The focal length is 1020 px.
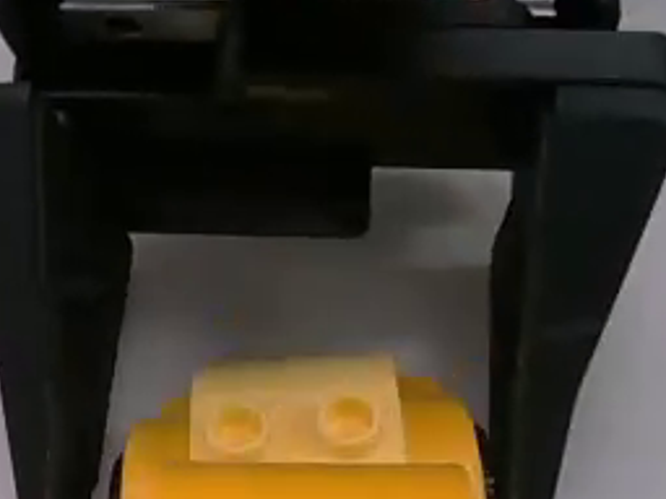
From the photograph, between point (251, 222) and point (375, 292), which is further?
point (375, 292)

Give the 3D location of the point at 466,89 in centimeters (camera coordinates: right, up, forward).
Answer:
(2.0, 2.4, 15.7)

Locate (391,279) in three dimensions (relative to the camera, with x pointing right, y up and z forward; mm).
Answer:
(13, -7, 222)

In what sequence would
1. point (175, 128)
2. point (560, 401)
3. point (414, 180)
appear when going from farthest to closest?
point (414, 180)
point (175, 128)
point (560, 401)

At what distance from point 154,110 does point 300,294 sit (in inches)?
2.52

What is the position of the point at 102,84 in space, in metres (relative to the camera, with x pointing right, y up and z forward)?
(-0.037, 0.026, 0.165)

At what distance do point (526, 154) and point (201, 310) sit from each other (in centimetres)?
8.3

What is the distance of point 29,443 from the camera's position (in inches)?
6.18

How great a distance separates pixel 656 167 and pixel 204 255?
0.109 meters

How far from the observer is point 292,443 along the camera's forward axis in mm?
123

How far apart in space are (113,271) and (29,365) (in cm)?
4.1

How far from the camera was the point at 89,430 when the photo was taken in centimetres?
17.8

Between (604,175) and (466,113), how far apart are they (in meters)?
0.025

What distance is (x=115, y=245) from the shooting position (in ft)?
0.645

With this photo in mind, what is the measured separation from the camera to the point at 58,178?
0.527ft

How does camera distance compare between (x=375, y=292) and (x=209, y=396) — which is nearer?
(x=209, y=396)

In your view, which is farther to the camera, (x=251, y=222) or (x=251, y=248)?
(x=251, y=248)

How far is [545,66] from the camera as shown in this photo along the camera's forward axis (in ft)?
0.505

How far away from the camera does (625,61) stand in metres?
0.154

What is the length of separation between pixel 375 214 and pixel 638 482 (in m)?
0.085

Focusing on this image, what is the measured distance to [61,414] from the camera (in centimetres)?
15.8

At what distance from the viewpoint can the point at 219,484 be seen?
0.098 m

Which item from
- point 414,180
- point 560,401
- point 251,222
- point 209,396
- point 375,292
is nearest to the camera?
point 209,396
